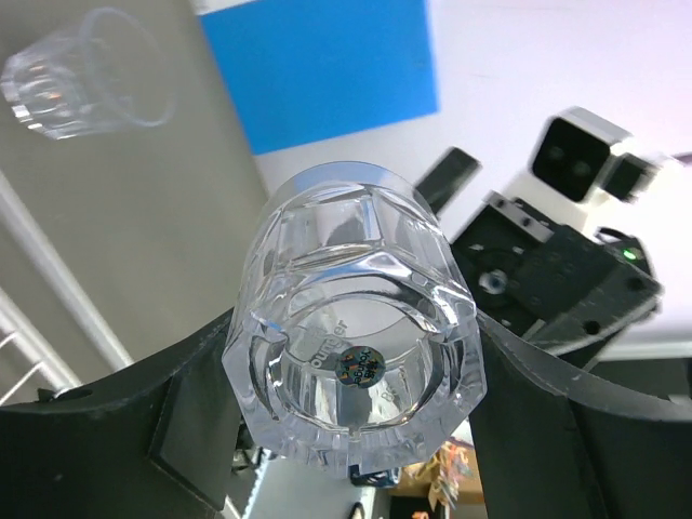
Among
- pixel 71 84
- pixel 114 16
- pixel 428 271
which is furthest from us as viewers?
pixel 114 16

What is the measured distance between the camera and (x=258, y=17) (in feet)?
1.835

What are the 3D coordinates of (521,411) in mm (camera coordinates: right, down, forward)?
(35, 31, 87)

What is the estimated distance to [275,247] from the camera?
0.117 metres

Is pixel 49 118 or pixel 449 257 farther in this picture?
pixel 49 118

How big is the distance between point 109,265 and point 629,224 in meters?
0.721

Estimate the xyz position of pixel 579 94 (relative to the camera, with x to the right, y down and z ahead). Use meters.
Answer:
(0.321, -0.234, 0.590)

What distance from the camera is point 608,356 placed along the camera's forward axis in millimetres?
792

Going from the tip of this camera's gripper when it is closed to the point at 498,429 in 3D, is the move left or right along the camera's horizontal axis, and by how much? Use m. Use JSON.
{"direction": "right", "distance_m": 0.035}

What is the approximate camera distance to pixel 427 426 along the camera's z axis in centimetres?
11.3

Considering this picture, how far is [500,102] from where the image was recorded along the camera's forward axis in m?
0.606

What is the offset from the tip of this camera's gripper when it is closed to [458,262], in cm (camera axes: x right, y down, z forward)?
(6.6, -1.8, 11.6)

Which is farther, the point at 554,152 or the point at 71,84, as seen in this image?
the point at 71,84

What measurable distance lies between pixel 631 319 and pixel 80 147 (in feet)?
1.396

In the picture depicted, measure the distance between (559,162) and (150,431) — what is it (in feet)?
0.829

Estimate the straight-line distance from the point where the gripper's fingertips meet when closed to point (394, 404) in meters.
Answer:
0.043

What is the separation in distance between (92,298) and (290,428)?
31.9cm

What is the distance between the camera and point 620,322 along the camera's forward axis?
7.92 inches

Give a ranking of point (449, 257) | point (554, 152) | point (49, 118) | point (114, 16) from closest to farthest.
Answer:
point (449, 257), point (554, 152), point (49, 118), point (114, 16)

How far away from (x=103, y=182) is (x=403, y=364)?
37.7cm

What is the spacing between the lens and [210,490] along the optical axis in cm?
10.4

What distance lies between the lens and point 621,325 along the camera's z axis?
20.3cm

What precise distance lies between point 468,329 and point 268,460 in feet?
1.851

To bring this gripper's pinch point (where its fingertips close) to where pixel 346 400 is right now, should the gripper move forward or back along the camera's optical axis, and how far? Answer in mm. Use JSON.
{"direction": "back", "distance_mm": 37}

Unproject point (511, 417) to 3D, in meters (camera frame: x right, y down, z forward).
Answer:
(0.035, 0.035, 0.092)

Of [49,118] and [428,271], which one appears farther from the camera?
[49,118]

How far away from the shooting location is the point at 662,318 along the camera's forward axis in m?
0.750
